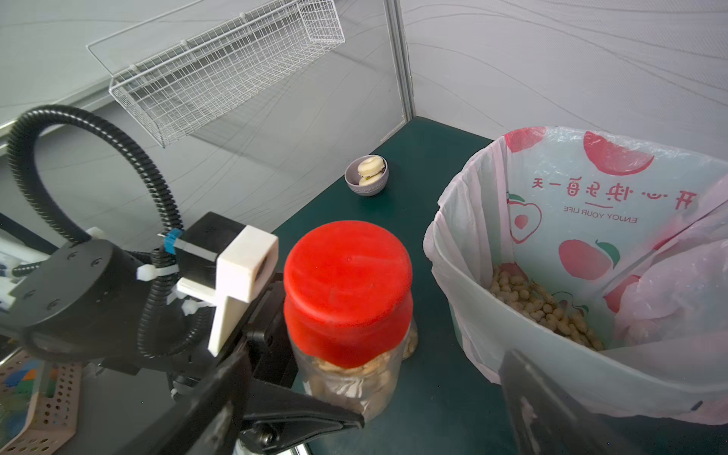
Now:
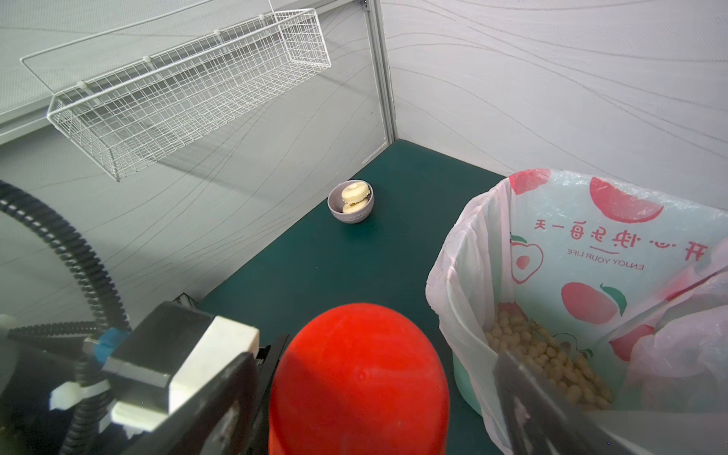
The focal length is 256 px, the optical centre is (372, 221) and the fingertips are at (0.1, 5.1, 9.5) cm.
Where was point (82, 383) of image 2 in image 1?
[156, 265]
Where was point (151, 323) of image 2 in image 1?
[202, 223]
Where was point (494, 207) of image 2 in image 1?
[488, 163]
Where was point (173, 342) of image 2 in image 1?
[218, 236]
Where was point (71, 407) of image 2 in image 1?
[149, 280]
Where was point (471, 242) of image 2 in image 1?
[461, 192]
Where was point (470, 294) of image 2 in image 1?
[462, 243]
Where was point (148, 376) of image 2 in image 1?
[203, 253]
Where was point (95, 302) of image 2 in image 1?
[162, 211]
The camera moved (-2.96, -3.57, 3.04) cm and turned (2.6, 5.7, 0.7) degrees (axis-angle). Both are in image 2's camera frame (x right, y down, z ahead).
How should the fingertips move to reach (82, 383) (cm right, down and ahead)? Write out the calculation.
Match in image 1: (156, 265)
Lens distortion: small
With the camera's turn undone = (156, 265) rotated by (-2.6, -5.7, -0.7) degrees = (106, 285)
Disparity in y = 285 - 383 = -98 px
Pixels from centre = 285 - 221 = 64 px
Depth = (focal length · move down - pixels from centre · move ahead) / disparity = (256 · (-3.57) - 64 · 3.04) / (-98) = (-913.92 - 194.56) / (-98) = -1108.48 / (-98) = 11.3 cm
Right of the camera ≈ -12.9 cm
Down from the camera ≈ 6.7 cm
From the fingertips = (right, down, depth) - fingertips = (-12.9, 6.7, 11.3) - (0.1, 5.1, 9.5) = (-13.0, 1.6, 1.8) cm
If I closed now, would that point be between the fingertips? no
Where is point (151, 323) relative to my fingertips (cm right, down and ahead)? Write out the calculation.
Match in image 1: (202, 223)
Lens distortion: small
With the camera's turn undone = (202, 223) rotated by (-2.6, -5.7, -0.7) degrees = (162, 238)
Disparity in y = 238 - 323 = -85 px
Pixels from centre = 238 - 221 = 17 px
Depth = (focal length · move down - pixels from centre · move ahead) / disparity = (256 · (-3.57) - 17 · 3.04) / (-85) = (-913.92 - 51.68) / (-85) = -965.6 / (-85) = 11.4 cm
Right of the camera ≈ -9.9 cm
Down from the camera ≈ 4.3 cm
From the fingertips = (right, down, depth) - fingertips = (-9.9, 4.3, 11.4) - (0.1, 5.1, 9.5) = (-10.0, -0.8, 1.9) cm
If I closed now, would that point be between the fingertips? no
